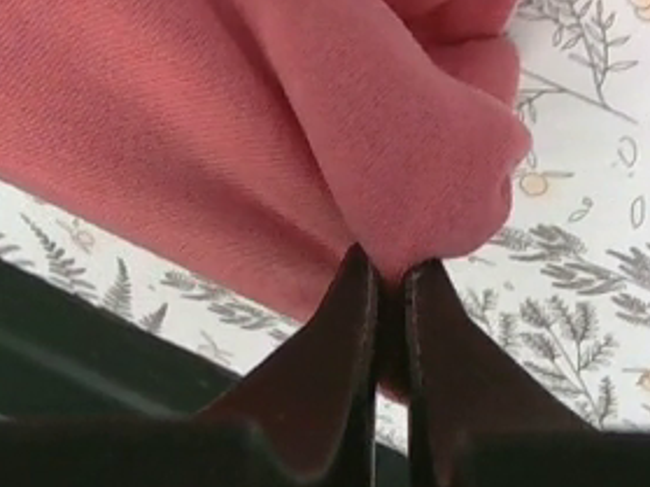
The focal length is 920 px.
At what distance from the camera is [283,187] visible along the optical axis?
0.145 m

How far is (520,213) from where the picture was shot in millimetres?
306

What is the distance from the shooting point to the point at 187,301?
391mm

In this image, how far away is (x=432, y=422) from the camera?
7.9 cm

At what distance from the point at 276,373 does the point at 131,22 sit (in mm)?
69

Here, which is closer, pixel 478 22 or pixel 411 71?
pixel 411 71

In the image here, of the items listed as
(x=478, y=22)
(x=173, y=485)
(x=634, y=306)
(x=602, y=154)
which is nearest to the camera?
(x=173, y=485)

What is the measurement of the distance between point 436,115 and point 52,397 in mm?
370

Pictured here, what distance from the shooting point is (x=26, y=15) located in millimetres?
140

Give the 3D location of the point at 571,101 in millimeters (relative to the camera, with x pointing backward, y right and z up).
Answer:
(-270, 75, 43)

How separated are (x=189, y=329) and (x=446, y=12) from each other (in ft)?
0.677

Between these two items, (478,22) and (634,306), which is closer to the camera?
(478,22)

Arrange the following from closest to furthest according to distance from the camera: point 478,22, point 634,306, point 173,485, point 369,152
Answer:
point 173,485, point 369,152, point 478,22, point 634,306

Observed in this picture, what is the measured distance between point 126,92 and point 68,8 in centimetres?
1.5

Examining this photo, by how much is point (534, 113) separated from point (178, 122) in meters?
0.162

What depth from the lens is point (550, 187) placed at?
0.968 ft

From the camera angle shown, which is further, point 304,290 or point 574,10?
point 574,10

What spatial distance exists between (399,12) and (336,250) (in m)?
0.122

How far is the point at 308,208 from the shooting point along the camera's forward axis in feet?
0.480

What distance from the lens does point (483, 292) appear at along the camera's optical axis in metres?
0.337

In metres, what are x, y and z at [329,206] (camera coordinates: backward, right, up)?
(-0.145, 0.001, 0.006)

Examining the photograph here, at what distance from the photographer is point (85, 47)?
140mm

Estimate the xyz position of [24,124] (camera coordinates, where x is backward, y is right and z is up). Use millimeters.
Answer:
(-146, -47, 19)
